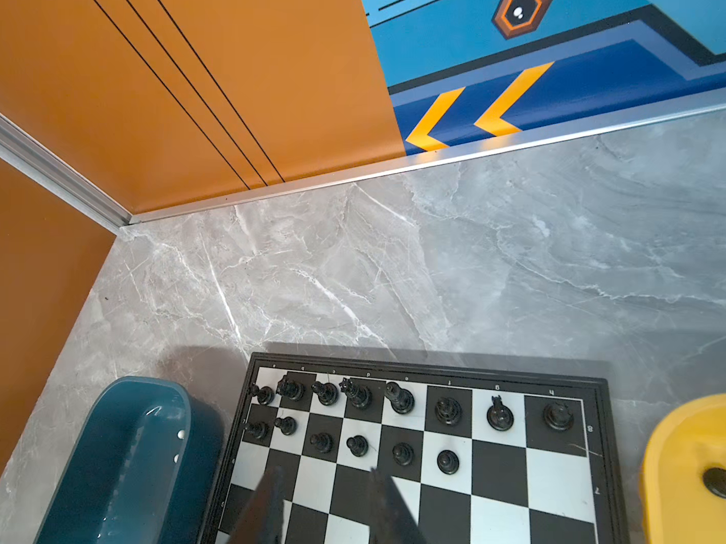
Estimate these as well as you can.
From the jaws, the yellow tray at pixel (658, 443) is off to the right as seen in the photo.
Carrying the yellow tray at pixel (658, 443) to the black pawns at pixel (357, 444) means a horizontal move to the left in the frame.
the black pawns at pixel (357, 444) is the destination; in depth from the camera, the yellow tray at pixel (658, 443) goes farther
